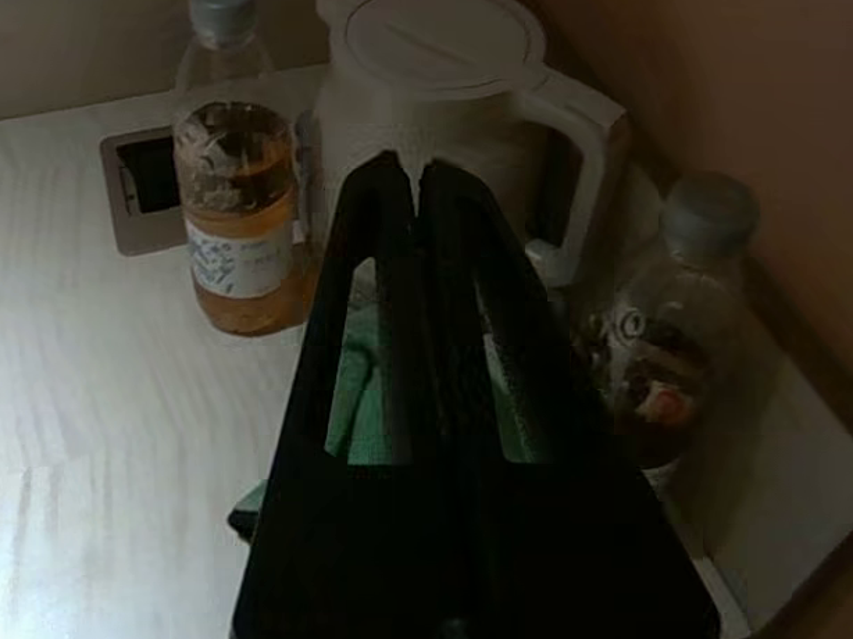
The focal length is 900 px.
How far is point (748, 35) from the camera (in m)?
0.38
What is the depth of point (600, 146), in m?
0.43
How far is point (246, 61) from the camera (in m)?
0.44
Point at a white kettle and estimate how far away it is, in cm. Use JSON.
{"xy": [442, 89], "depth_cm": 44.8}
